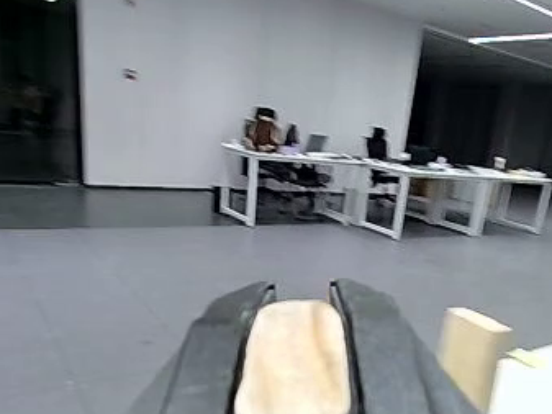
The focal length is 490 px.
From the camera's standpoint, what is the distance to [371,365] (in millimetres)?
65

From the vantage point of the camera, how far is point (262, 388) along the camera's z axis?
0.208ft

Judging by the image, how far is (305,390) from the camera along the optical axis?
0.206 feet

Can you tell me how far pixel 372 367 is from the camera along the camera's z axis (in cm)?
6.4

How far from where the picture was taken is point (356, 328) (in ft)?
0.237

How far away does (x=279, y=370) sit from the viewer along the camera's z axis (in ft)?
0.218

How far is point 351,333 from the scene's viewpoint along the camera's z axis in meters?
0.073

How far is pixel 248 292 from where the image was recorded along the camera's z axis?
0.291 ft
